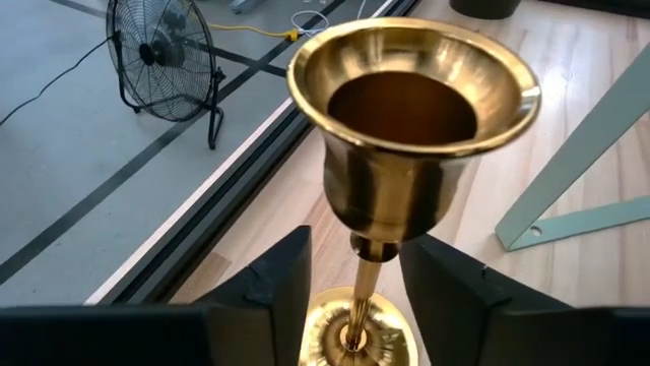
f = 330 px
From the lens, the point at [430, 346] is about 8.3 cm away.
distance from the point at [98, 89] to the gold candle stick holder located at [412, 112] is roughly 212.4 cm
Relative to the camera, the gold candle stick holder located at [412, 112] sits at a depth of 5.8 cm.
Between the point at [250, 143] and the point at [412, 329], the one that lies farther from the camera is the point at [250, 143].
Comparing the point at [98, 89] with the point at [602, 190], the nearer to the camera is the point at [602, 190].
